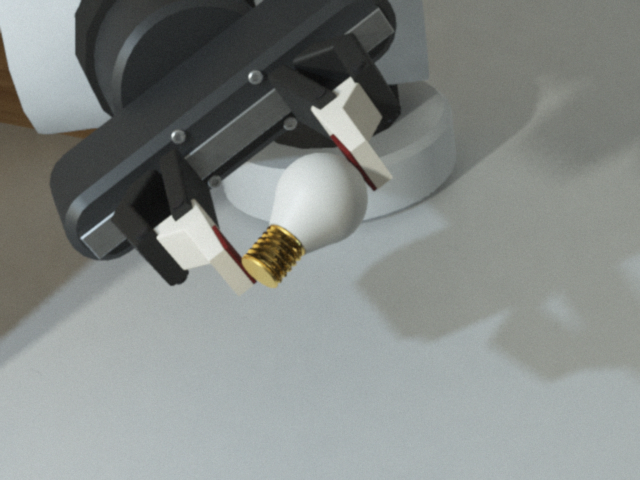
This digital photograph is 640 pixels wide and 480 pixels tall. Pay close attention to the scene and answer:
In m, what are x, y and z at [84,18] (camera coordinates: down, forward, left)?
(-0.091, 0.567, 0.097)

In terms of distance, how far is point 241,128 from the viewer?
1.580 feet

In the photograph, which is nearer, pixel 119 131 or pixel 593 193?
pixel 119 131

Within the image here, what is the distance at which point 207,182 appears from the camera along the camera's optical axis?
0.492 meters

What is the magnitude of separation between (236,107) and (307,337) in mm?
182

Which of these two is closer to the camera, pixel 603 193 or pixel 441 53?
pixel 603 193

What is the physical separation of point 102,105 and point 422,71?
201 mm

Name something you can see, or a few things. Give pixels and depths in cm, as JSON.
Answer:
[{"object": "bulb", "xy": [308, 214], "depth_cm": 40.4}]

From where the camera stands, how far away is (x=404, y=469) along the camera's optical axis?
0.549 m

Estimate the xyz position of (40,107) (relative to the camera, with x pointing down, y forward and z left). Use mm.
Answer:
(-58, 605, 123)

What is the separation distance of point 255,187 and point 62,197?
23.8 centimetres

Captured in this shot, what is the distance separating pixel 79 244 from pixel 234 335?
0.568ft

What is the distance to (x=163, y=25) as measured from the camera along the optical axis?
0.515 metres

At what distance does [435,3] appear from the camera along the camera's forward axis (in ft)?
3.231

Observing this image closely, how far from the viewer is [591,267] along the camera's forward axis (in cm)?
65.7

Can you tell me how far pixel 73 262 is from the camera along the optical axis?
73.2 centimetres

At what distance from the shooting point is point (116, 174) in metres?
0.483

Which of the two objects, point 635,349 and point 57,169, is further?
point 635,349
